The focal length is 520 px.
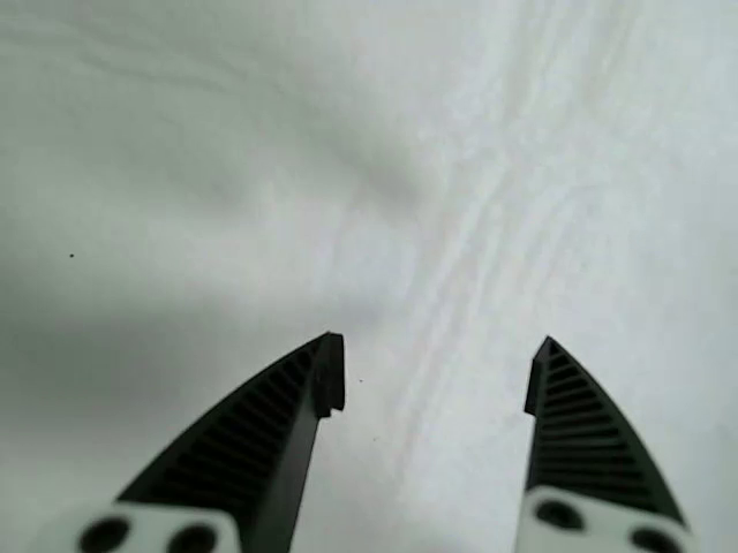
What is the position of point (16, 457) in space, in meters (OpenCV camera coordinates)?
(-0.127, 0.065, 0.188)

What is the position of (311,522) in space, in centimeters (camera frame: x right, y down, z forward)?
(-2.3, 9.8, 20.9)

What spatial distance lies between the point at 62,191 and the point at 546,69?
5.17 inches

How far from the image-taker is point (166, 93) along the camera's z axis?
5.16 inches

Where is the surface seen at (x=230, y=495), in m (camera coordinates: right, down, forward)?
(-0.022, 0.035, 0.083)

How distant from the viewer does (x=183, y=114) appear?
134 millimetres

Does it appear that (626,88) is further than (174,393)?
No

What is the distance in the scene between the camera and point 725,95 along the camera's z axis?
13.5cm

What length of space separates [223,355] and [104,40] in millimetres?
95

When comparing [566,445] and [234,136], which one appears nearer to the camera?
[566,445]

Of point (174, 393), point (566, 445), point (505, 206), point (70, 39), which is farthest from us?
point (174, 393)

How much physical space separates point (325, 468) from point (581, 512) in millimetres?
136

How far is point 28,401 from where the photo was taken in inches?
6.94

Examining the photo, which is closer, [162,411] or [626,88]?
[626,88]

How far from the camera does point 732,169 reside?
145 mm

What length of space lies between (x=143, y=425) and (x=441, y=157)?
0.446 ft

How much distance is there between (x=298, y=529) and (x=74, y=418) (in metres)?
0.10

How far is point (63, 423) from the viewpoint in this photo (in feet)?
0.59

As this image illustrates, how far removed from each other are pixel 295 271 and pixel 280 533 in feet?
0.27

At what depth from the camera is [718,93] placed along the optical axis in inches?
5.31

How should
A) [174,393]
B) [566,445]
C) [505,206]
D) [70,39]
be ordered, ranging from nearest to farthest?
[566,445] → [70,39] → [505,206] → [174,393]

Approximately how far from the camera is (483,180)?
0.14m

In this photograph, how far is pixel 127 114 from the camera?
0.437ft
